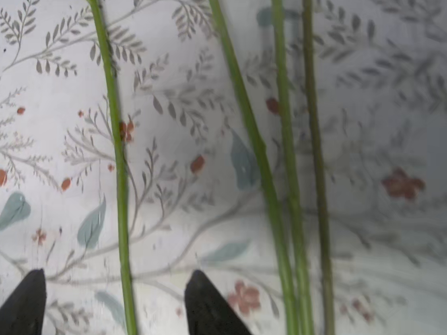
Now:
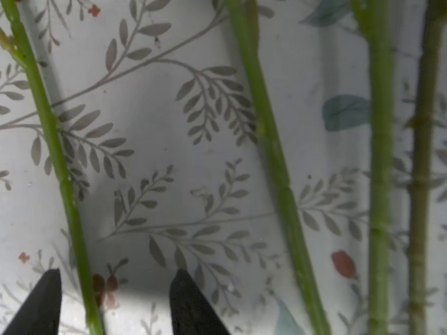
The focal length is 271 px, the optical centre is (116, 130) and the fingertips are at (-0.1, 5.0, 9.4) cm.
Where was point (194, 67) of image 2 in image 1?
[182, 0]
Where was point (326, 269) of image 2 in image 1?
[262, 109]
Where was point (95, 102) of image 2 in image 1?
[126, 23]
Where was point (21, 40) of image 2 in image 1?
out of view
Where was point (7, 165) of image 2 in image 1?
[76, 62]
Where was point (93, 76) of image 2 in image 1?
[126, 10]
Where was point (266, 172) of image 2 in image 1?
[223, 53]
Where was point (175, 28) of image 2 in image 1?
out of view
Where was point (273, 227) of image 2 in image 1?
[228, 86]
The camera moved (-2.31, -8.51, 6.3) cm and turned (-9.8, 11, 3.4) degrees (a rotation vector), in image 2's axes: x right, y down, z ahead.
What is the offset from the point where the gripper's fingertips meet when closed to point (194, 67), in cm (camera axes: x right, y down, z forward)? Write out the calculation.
In image 1: (182, 0)
Lens distortion: small, but non-square pixels can throw off triangulation
Depth by eye ≈ 9.5 cm
Right of the camera = (x - centre x) × depth / focal length = (194 - 116) × 9.5 / 271 = 2.7 cm
Down from the camera = (y - centre y) × depth / focal length = (67 - 130) × 9.5 / 271 = -2.2 cm
Offset = (right, down, depth) - fingertips = (2.7, -2.2, 9.5) - (-0.1, 5.0, 9.4) = (2.8, -7.2, 0.1) cm
Would the fingertips close on that exact spot? no
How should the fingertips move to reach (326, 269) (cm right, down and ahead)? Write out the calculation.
In image 1: (262, 109)
Lens distortion: small
With the camera's turn undone = (262, 109) rotated by (9.8, -11, -3.4) degrees = (201, 58)
Disparity in y = 58 - 269 = -211 px
Pixels from centre = 58 - 130 = -72 px
Depth = (focal length × move down - pixels from centre × move ahead) / disparity = (271 × (-8.51) - (-72) × 6.3) / (-211) = (-2306.21 - (-453.6)) / (-211) = -1852.61 / (-211) = 8.8 cm
Right of the camera ≈ 6.9 cm
Down from the camera ≈ 4.2 cm
Offset = (right, down, depth) - fingertips = (6.9, 4.2, 8.8) - (-0.1, 5.0, 9.4) = (7.0, -0.8, -0.6) cm
Would the fingertips close on that exact spot? no
